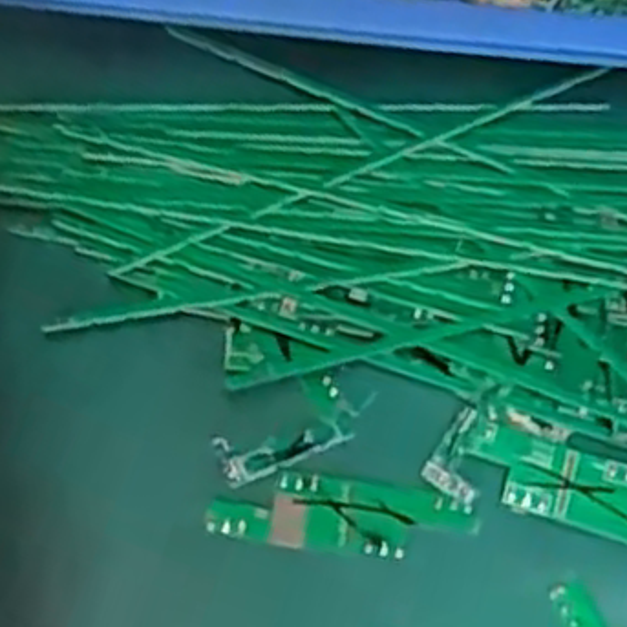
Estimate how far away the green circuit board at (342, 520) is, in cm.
37.0
